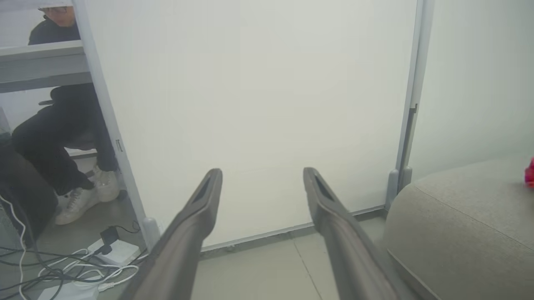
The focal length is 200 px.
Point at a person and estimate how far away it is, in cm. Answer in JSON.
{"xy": [62, 137], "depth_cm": 100.6}
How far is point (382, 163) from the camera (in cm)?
82.7
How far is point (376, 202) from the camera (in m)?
0.896
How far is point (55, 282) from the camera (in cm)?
68.2
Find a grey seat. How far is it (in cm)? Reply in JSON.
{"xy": [458, 216], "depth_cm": 42.3}
